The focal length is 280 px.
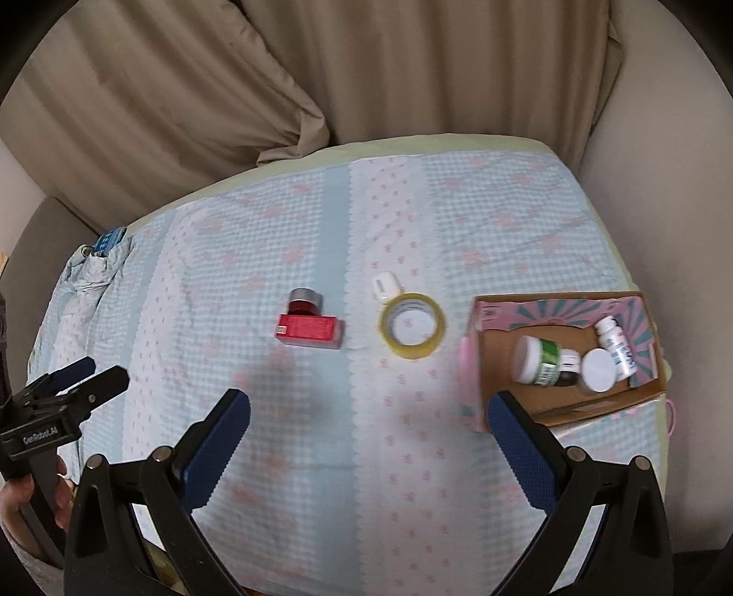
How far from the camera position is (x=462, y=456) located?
0.345m

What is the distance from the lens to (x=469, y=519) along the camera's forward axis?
29.7cm

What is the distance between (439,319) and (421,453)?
0.196m

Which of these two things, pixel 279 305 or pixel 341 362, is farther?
pixel 279 305

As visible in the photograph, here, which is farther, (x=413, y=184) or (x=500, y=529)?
(x=413, y=184)

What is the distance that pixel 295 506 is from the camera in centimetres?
34.6

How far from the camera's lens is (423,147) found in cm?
62.2

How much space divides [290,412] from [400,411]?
17.3 cm

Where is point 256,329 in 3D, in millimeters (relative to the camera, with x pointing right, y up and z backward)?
(-202, -30, -489)

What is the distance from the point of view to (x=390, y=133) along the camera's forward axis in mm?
718

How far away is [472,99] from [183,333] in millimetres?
975

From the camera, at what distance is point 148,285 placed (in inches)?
24.04

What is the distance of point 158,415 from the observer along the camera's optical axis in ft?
1.452

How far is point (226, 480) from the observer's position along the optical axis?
0.374 m

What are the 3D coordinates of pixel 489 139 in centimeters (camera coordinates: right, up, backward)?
(34.1, 48.4, -61.4)

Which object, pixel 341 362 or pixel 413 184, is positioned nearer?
pixel 341 362

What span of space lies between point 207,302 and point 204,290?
0.038 meters
